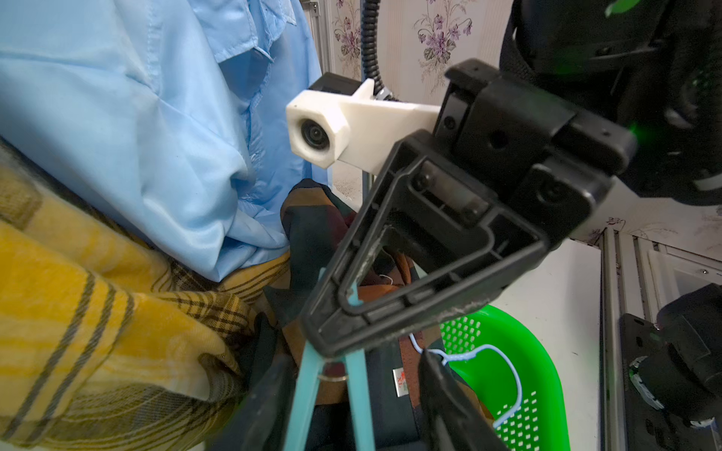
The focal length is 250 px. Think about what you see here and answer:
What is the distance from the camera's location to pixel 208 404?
19.7 centimetres

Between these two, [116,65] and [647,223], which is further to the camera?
[647,223]

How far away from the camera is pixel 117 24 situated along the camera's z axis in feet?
0.40

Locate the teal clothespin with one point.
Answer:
(361, 391)

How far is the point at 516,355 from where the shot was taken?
10.60 inches

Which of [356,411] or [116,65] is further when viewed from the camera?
[116,65]

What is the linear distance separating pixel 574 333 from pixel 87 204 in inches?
21.57

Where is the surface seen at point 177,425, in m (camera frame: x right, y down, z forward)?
(-0.122, 0.129, 0.172)

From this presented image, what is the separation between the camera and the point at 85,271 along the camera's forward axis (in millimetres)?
95

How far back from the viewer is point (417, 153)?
0.10 metres

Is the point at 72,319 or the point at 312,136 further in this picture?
the point at 312,136

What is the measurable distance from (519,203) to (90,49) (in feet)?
0.63

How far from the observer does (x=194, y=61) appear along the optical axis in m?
0.17

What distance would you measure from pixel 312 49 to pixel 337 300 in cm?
42.4

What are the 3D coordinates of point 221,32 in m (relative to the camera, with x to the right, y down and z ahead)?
(-0.104, -0.138, 0.195)

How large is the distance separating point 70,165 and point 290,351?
16.5 centimetres

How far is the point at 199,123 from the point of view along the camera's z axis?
17.0 cm

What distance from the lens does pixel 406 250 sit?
0.354ft
